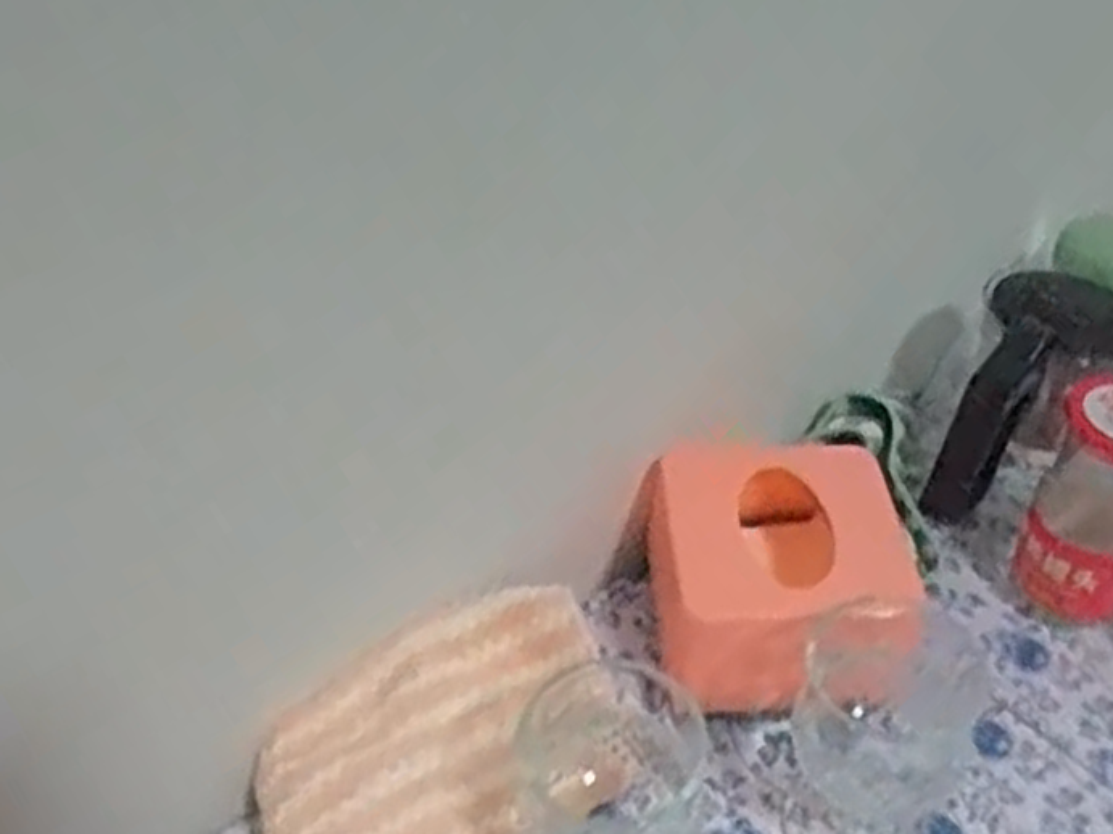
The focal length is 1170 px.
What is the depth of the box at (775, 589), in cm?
54.0
